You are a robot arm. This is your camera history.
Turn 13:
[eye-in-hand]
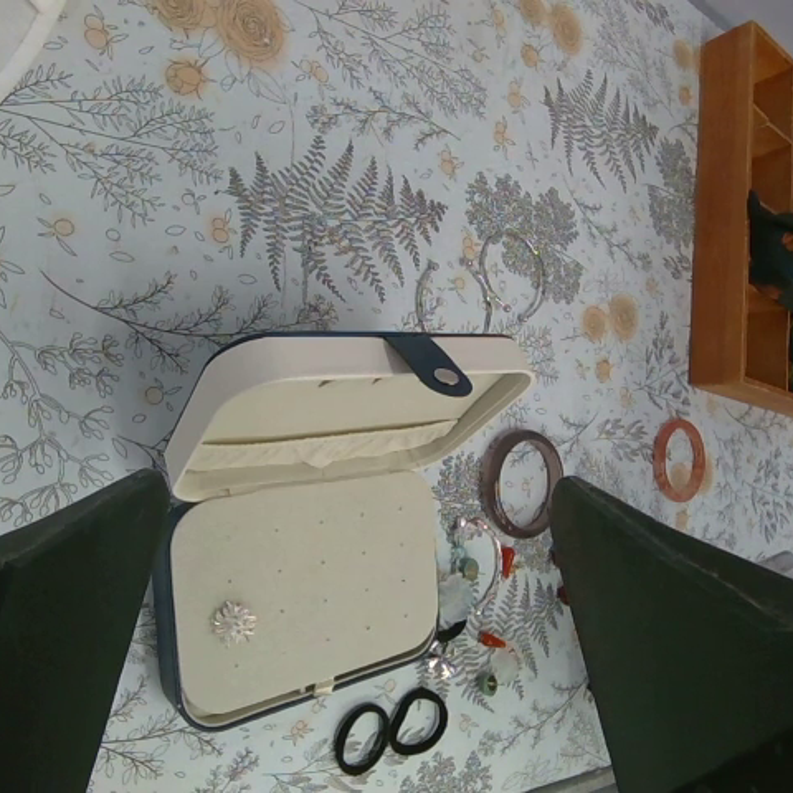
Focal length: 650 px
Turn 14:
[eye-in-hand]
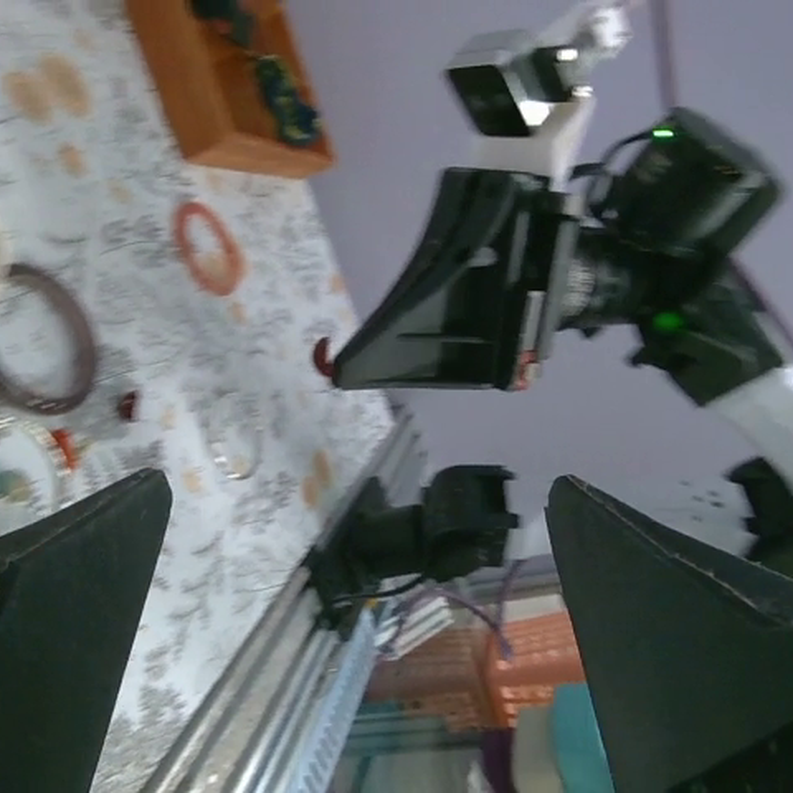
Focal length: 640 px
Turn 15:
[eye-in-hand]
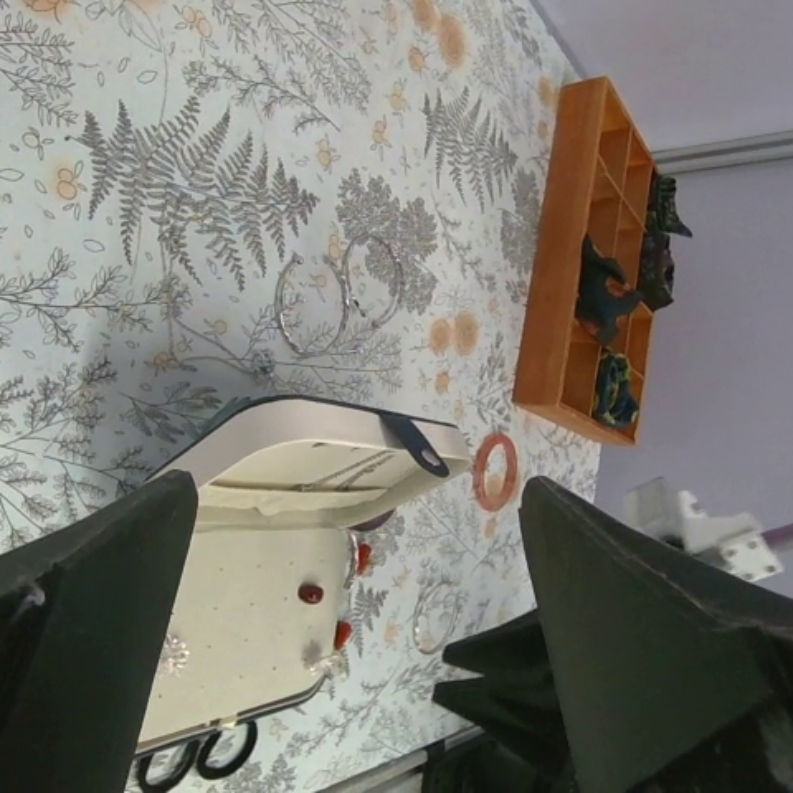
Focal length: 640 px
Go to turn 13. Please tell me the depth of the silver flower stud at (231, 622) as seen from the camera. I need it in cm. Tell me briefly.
Its depth is about 30.3 cm.
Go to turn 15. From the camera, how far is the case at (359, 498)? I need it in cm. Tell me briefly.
About 39.5 cm.
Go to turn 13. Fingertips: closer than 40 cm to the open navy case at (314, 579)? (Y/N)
Y
